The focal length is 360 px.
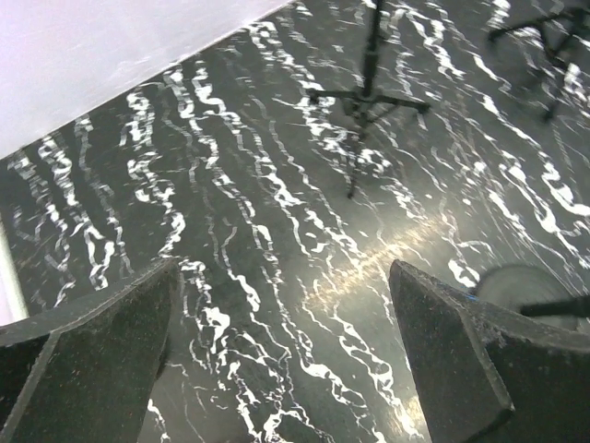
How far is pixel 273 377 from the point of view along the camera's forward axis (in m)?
0.439

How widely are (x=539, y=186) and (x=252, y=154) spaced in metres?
0.394

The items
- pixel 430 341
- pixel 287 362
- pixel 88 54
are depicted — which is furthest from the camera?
pixel 88 54

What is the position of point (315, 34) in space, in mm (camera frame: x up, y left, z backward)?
(312, -45, -591)

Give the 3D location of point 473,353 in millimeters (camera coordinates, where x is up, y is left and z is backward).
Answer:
(-30, -44, -84)

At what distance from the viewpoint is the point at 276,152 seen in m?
0.532

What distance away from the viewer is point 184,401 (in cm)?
44.2

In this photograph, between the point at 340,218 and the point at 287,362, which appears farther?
the point at 340,218

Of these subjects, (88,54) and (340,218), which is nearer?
(340,218)

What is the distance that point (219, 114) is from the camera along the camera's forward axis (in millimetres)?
564

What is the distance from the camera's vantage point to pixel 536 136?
492mm

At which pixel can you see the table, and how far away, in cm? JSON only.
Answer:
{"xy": [277, 185], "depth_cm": 51.6}

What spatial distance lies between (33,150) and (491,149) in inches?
27.80

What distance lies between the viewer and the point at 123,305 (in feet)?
0.327

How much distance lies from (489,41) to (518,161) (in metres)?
0.205

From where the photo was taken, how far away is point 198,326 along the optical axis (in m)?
0.468

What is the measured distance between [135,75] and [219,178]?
24.2 centimetres

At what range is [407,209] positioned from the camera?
1.584 feet
